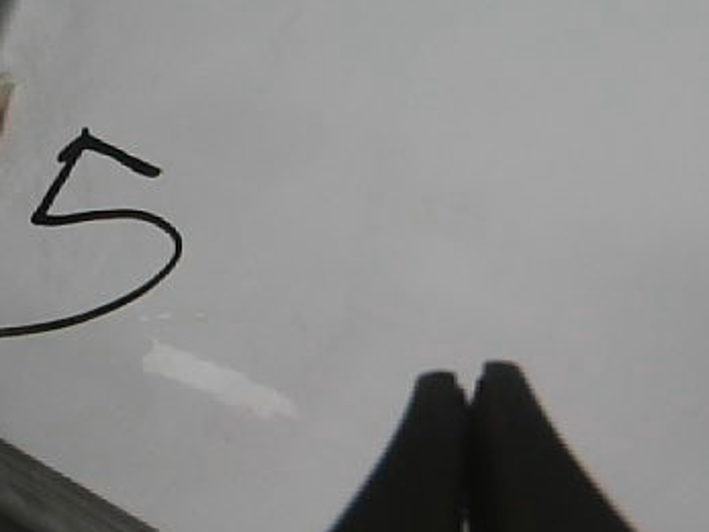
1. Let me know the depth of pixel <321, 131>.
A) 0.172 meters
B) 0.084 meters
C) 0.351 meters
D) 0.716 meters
C)
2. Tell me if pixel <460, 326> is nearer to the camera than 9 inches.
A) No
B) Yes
A)
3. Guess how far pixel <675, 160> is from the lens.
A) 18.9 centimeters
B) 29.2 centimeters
B)
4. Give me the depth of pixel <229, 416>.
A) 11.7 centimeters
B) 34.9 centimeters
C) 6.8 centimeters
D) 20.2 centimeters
B)
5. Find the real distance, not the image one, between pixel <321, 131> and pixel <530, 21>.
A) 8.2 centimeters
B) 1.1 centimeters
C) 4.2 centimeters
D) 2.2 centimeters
A)
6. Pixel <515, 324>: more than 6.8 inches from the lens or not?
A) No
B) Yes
B)
